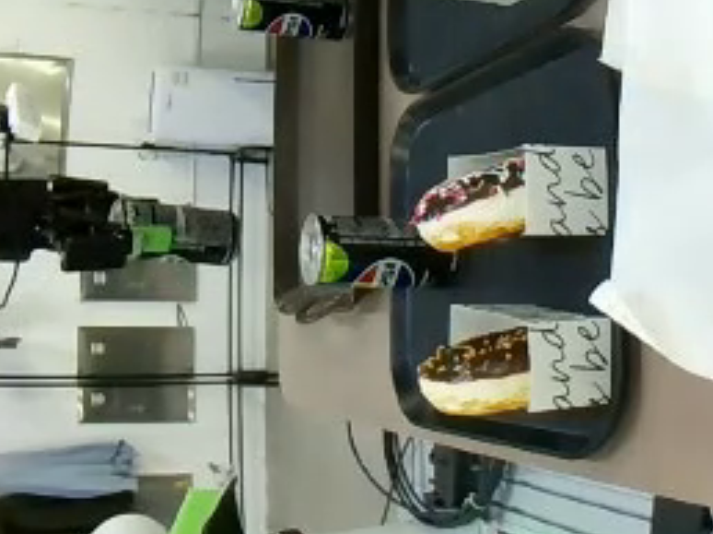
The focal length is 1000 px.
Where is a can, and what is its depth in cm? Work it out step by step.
Position in the image: (280, 12)
Endpoints: (236, 3), (346, 19)
Size in the image = √((346 - 236)² + (19 - 3)²) = 111 px
Real size ≈ 11.2 cm
Depth = focal length × real size / size in the image = 1000 × 11.2 / 111 = 100.9 cm
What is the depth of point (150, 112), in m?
4.654
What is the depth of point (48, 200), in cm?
79.4
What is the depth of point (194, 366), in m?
4.768
